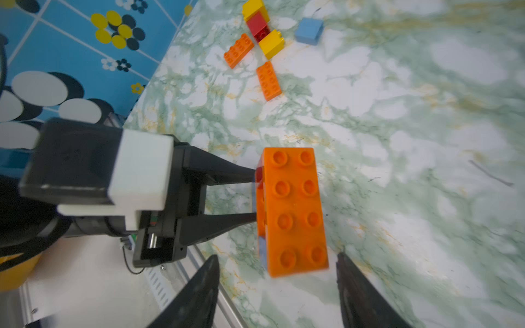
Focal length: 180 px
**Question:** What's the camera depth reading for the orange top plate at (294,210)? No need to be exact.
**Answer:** approx. 4 inches

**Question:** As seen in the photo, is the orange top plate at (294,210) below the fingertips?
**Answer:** no

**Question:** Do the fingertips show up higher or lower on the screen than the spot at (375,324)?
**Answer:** higher

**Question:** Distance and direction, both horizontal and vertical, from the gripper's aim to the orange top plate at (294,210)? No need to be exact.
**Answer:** right: 0 inches, up: 1 inch

